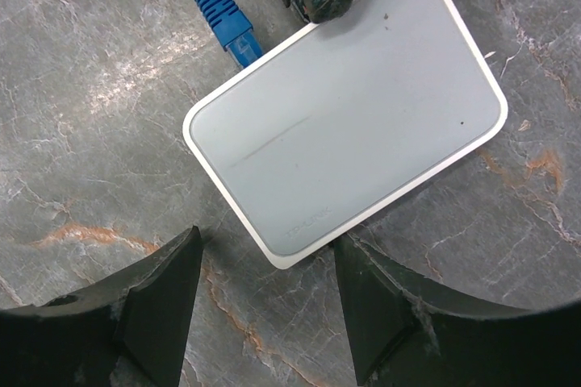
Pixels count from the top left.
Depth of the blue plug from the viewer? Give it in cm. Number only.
12.4

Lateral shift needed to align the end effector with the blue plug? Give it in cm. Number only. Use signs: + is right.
-1.3

